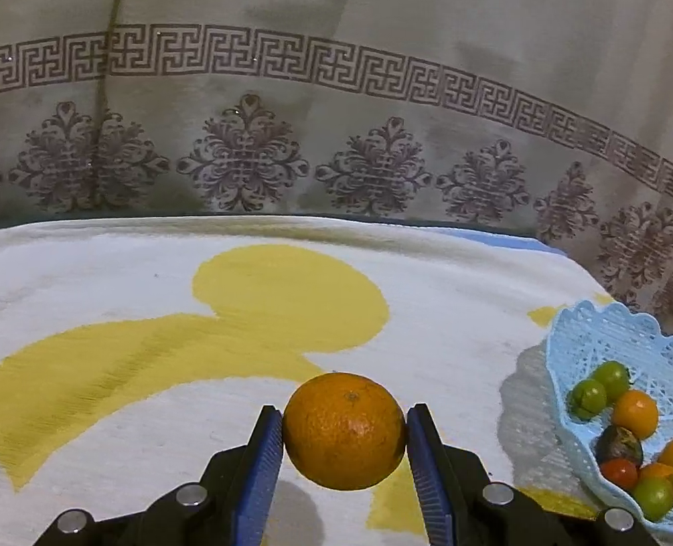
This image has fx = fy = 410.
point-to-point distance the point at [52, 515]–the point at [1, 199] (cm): 37.0
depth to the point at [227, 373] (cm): 24.1
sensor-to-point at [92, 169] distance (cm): 37.1
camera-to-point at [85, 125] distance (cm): 34.2
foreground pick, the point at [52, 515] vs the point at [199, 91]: point at [52, 515]
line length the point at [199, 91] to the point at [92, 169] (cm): 14.0
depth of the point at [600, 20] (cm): 38.2
